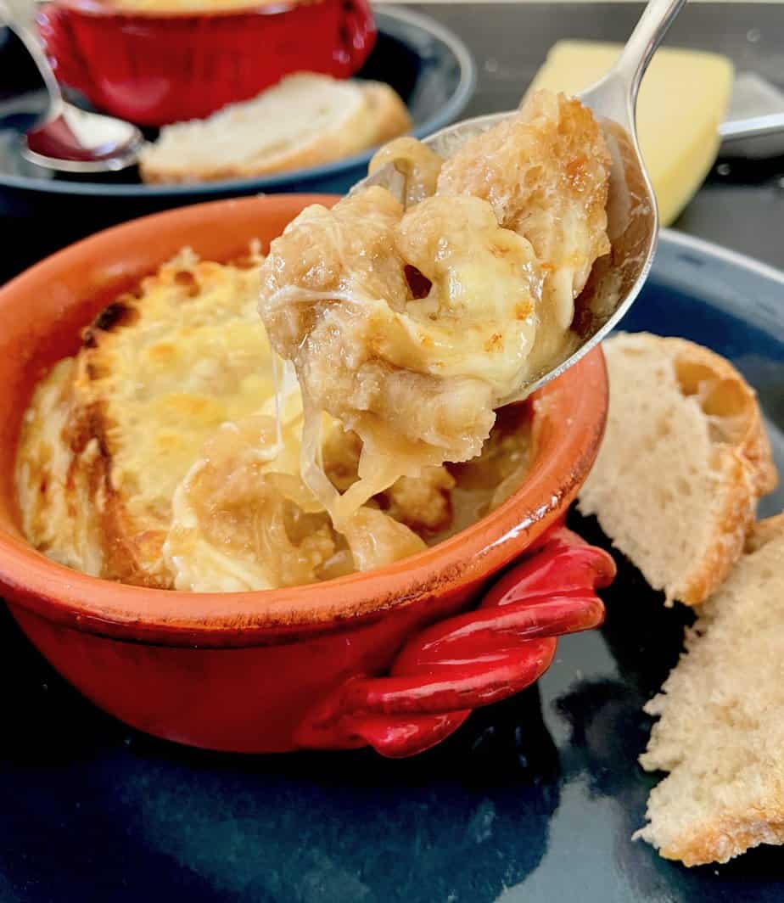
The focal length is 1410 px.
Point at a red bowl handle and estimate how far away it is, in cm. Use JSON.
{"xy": [470, 653], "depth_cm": 26.6}
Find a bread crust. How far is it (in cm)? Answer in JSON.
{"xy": [729, 457], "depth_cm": 32.9}
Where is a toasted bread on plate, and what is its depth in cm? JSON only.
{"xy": [678, 463], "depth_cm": 34.5}
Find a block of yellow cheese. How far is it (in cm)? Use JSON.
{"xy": [660, 109], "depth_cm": 48.5}
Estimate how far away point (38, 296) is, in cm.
33.7
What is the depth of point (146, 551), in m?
0.287
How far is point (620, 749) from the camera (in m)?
0.295
